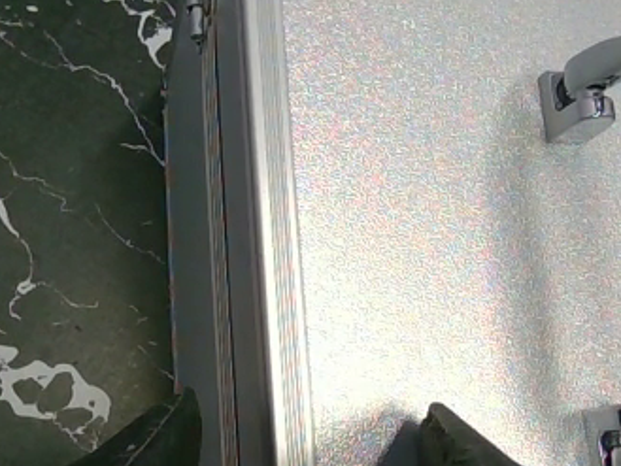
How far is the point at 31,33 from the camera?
32.0 cm

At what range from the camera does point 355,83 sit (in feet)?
0.546

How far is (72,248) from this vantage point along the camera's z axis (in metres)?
0.297

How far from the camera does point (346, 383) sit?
0.145m

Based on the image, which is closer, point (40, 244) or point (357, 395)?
point (357, 395)

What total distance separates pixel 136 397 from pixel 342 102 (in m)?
0.171

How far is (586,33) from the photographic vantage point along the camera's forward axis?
0.190 meters

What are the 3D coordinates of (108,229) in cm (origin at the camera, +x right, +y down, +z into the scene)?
(-8.2, -0.1, 30.4)

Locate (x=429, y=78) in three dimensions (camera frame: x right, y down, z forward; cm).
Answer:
(2.7, -3.5, 17.3)

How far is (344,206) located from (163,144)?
182 millimetres

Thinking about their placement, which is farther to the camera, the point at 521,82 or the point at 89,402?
the point at 89,402

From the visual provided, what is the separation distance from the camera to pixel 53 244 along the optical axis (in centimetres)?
29.6

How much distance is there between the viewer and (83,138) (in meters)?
0.313

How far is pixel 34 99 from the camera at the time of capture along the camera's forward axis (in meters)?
0.312

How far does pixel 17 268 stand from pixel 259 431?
18.3cm

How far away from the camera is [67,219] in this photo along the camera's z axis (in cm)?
30.0

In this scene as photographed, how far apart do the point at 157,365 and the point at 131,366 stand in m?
0.010

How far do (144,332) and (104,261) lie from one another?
0.033 meters

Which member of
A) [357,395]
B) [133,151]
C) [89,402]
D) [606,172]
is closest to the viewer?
[357,395]

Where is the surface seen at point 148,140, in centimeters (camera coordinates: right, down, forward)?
(-6.9, -3.8, 32.0)

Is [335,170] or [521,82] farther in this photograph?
[521,82]

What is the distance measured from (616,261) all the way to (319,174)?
0.243ft

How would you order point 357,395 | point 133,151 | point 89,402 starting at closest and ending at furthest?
point 357,395 → point 89,402 → point 133,151
